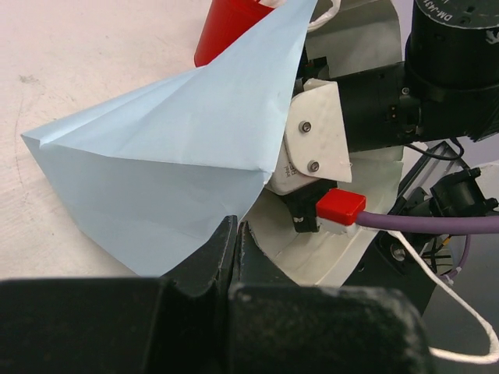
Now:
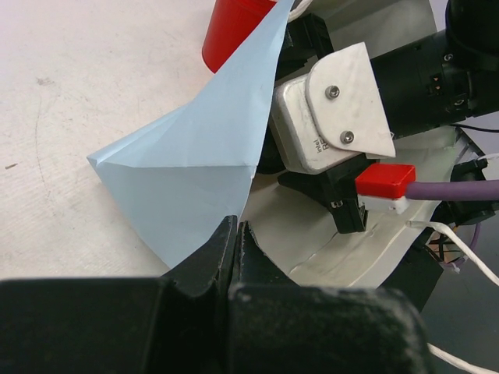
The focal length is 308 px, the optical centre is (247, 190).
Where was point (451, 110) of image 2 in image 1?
moved
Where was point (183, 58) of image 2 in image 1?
[175, 64]
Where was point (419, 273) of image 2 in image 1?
[414, 285]
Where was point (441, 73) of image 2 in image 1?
moved
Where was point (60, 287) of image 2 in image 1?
on the gripper
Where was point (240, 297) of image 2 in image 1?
on the gripper
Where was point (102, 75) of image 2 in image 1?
[90, 76]
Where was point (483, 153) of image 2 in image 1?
[469, 168]
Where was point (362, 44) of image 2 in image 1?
moved
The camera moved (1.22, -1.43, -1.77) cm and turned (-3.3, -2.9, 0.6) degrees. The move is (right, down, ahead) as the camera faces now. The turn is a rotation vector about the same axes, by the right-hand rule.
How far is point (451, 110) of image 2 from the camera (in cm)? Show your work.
Same point in image 1: it moved, so can't triangulate
Depth by eye ≈ 18.4 cm
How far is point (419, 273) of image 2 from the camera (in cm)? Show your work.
Same point in image 1: (414, 285)
Lens distortion: small
Without the rotation = (414, 285) rotated by (3.3, 2.9, -0.6) degrees = (433, 267)
Shift in x = 433 - 419 = 14 px
Pixels from centre = 433 - 247 = 186 px
Depth = (focal length * move right - pixels from centre * move ahead) / shift = (308 * 1.22 - 186 * (-1.77)) / 14 = (375.76 - (-329.22)) / 14 = 704.98 / 14 = 50.4 cm
